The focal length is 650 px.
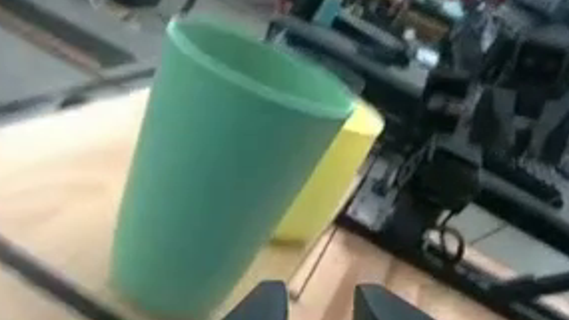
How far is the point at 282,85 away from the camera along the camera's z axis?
1.018ft

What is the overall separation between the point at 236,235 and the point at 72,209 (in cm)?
12.6

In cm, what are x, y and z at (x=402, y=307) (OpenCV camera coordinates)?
(1.7, 2.2, 9.4)

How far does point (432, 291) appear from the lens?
87.2 centimetres

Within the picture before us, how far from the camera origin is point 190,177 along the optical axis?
0.27 meters

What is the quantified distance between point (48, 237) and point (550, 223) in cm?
108.7

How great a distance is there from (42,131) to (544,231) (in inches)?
39.58

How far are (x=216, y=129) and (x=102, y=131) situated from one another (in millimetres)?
251

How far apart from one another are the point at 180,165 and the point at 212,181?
0.050ft

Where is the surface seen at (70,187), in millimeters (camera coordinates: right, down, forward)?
(-130, 17, 389)

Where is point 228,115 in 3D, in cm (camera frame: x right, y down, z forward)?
(-2.2, -1.7, 25.5)

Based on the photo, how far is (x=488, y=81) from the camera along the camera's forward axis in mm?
631

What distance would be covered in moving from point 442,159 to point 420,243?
0.16 meters

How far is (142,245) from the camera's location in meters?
0.30

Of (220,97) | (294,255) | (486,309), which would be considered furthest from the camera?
(486,309)

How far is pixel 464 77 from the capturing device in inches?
24.52

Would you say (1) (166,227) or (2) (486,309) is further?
(2) (486,309)

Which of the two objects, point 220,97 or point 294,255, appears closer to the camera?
point 220,97

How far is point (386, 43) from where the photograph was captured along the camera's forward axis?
1466 mm

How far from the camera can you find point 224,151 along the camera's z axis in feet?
0.86

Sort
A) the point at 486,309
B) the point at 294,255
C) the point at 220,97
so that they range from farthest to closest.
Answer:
the point at 486,309, the point at 294,255, the point at 220,97

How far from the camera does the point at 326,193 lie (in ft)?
1.37
